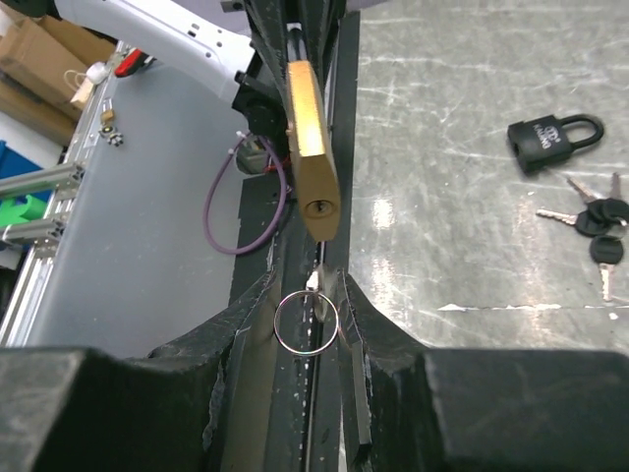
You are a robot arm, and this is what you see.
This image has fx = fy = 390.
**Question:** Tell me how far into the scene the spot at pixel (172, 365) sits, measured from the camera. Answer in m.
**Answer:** 0.06 m.

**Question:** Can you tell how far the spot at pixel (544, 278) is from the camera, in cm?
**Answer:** Somewhere near 38 cm.

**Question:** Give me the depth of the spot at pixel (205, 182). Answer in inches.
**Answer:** 24 in, roughly.

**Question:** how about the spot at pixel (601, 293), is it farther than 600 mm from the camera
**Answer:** No.

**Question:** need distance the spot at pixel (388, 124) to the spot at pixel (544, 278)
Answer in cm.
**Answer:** The distance is about 27 cm.

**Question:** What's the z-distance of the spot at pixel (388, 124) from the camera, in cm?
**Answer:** The depth is 52 cm.

